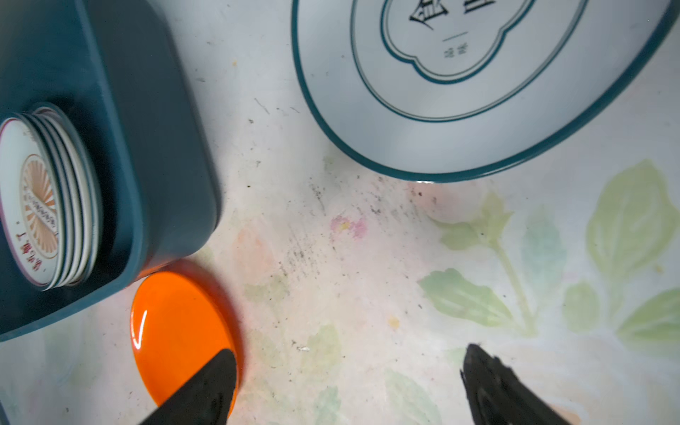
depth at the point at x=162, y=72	187 millimetres
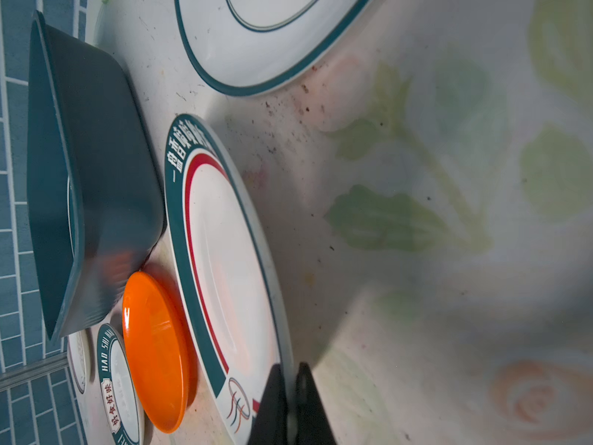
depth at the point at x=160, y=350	266 millimetres
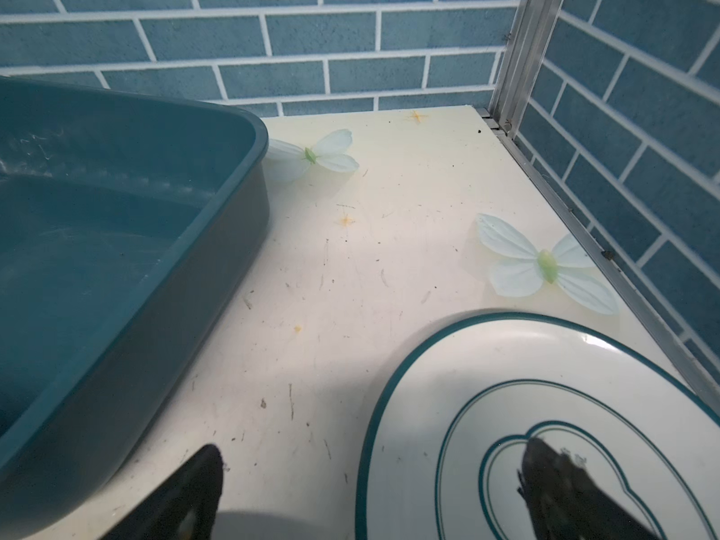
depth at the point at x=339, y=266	228 millimetres
